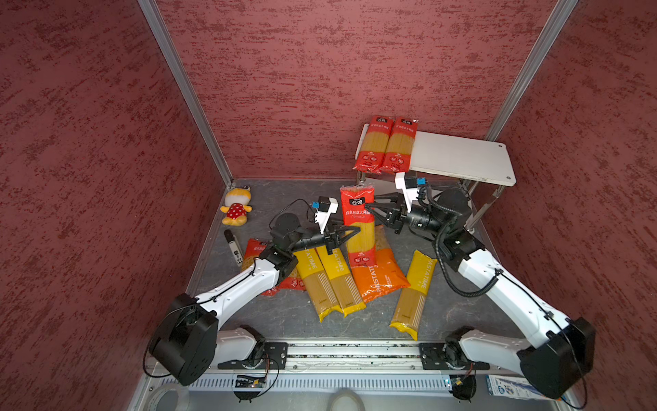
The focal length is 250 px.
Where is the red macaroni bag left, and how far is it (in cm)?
(293, 281), 87.0 cm
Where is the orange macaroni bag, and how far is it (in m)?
(386, 276), 0.882 m
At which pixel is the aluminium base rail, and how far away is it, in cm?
(323, 367), 74.2 cm
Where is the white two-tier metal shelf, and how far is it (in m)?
(465, 160), 1.327 m
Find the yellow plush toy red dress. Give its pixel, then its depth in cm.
(236, 207), 104.4 cm
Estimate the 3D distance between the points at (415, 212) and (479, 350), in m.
0.360
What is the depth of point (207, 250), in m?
1.032
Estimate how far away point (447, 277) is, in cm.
53.4
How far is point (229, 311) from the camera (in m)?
0.473
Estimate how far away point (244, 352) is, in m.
0.616
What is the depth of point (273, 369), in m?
0.728
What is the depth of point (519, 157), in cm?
91.1
